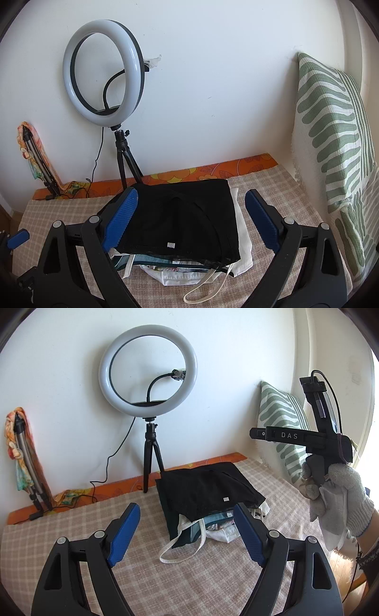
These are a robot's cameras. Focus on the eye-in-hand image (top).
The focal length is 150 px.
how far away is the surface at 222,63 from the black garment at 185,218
around 373 mm
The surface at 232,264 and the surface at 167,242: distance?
around 127 mm
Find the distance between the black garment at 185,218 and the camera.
around 251 mm
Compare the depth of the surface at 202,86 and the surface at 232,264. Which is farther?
the surface at 202,86
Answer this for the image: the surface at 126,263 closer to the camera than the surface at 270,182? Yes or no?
yes
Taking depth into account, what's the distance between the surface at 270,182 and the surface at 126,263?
around 442 mm
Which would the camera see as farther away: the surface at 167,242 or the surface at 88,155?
the surface at 88,155
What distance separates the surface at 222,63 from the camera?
around 328 mm
